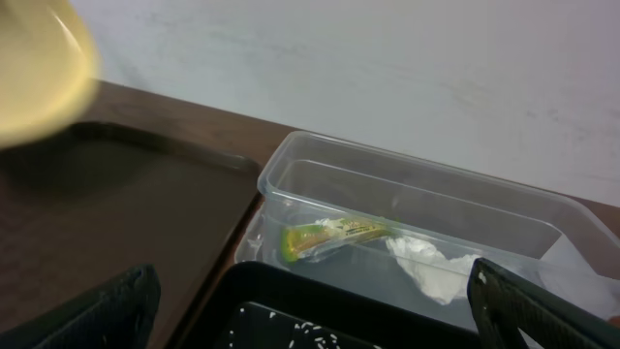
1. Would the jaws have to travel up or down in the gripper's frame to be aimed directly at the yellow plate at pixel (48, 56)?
up
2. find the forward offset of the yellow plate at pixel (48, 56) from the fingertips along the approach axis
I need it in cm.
about 27.9 centimetres
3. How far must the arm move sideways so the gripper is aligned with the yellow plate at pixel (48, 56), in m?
left: 0.277 metres
